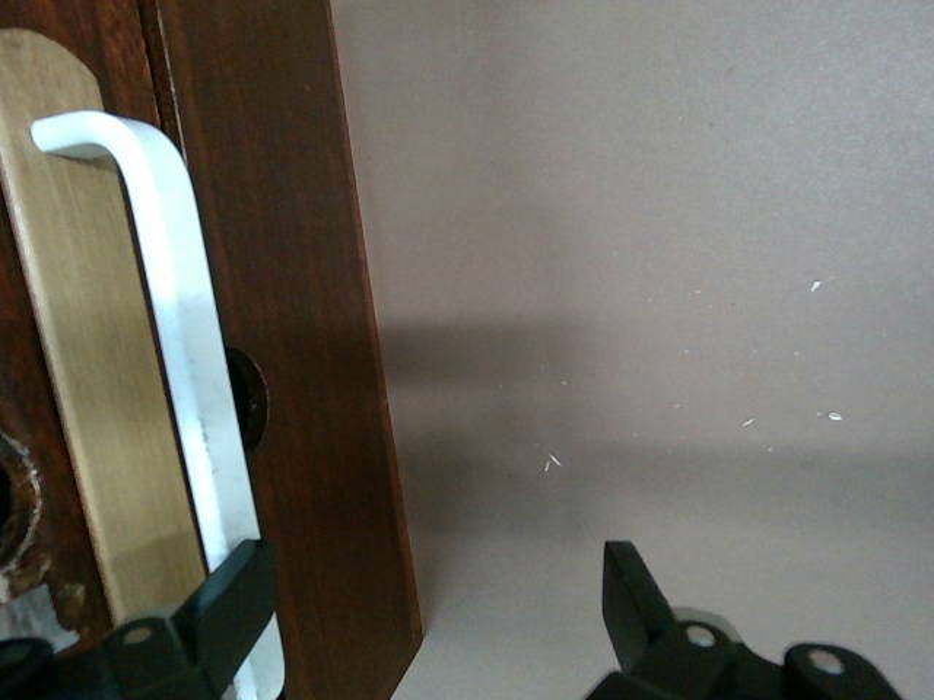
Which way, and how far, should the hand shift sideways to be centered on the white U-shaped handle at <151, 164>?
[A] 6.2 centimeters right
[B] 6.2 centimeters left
B
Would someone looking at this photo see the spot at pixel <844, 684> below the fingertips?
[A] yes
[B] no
A
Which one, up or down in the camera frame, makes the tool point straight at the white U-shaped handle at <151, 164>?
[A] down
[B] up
B
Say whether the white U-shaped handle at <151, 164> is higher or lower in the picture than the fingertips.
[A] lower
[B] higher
B
